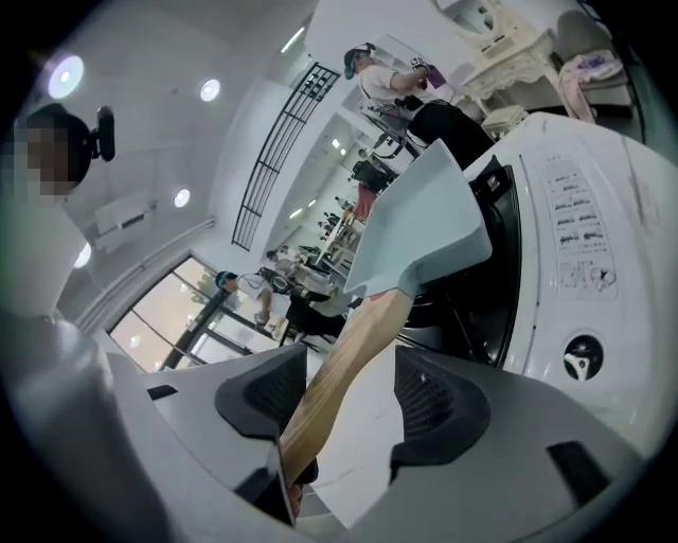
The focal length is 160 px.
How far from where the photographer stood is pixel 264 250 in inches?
203.44

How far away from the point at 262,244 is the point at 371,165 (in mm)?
4108

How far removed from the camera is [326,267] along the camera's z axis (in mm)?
2868

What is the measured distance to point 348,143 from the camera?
384.5 cm

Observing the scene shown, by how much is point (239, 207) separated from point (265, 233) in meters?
1.171

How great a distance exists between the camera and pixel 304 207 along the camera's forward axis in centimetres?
488.6

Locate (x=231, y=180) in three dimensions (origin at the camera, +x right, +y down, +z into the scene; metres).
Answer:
(-3.336, -2.626, 3.780)

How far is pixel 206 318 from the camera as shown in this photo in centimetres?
320.6

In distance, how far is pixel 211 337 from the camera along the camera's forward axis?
301.5 centimetres

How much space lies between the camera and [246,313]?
3.826 m

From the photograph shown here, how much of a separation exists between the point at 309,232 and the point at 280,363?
17.291 ft

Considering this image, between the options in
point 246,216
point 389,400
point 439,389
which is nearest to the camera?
point 439,389

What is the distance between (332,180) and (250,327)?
183.74 inches

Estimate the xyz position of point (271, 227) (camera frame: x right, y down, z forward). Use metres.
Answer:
(-2.251, -1.309, 4.602)

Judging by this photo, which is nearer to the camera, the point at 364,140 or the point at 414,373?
the point at 414,373

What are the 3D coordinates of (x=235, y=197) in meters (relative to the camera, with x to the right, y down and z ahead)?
(-3.321, -2.198, 4.087)

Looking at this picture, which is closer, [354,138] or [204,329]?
[204,329]

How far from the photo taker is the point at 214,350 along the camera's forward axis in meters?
2.903

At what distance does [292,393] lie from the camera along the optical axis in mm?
75

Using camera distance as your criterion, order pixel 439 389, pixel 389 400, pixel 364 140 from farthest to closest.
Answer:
pixel 364 140 → pixel 389 400 → pixel 439 389

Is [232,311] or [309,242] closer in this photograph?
[232,311]

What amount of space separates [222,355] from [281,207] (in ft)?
13.567

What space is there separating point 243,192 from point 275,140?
70.07 inches
